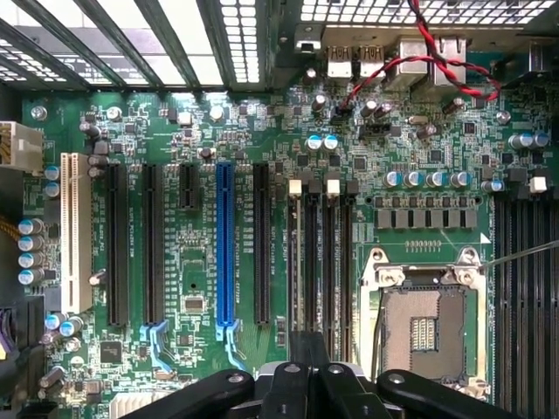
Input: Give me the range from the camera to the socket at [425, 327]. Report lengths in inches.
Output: 8.0 inches or so.
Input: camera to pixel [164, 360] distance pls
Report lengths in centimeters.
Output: I'd estimate 19.8 centimeters.
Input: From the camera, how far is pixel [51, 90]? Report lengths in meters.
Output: About 0.194 meters.
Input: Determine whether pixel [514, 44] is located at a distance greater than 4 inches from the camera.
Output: yep
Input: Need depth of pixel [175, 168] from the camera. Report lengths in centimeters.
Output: 19.8 centimeters, roughly.
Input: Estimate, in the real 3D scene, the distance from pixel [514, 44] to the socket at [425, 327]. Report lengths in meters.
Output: They're about 0.164 meters apart.
